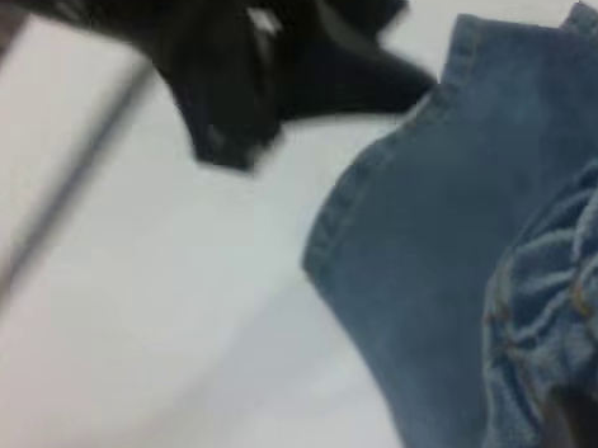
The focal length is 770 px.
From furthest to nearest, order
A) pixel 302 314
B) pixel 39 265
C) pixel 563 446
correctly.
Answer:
pixel 39 265
pixel 302 314
pixel 563 446

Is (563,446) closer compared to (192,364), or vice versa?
(563,446)

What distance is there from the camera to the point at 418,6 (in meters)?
0.488

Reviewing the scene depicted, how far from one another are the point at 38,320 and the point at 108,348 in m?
0.098

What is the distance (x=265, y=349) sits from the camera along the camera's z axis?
45.4 centimetres

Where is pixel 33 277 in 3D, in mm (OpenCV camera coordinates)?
(-215, 44, 641)

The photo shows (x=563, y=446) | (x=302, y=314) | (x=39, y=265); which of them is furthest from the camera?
(x=39, y=265)

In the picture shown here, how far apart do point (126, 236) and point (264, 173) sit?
5.19 inches

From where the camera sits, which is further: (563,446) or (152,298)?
(152,298)

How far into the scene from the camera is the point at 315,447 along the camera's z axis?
0.403 metres

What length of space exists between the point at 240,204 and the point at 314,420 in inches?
6.63

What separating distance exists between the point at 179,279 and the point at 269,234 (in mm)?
78

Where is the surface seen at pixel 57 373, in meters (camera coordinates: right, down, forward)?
(-0.173, 0.108, 0.564)

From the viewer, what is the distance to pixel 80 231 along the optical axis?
0.627 m

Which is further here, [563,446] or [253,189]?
[253,189]

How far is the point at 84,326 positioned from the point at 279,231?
179mm

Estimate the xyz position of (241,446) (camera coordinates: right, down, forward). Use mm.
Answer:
(-32, 124, 432)

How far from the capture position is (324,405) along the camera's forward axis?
0.412 m

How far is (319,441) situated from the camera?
0.403 metres

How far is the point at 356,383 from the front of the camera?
406mm

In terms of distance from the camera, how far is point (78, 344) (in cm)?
56.4

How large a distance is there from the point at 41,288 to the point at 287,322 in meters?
0.264

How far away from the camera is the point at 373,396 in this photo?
395 mm
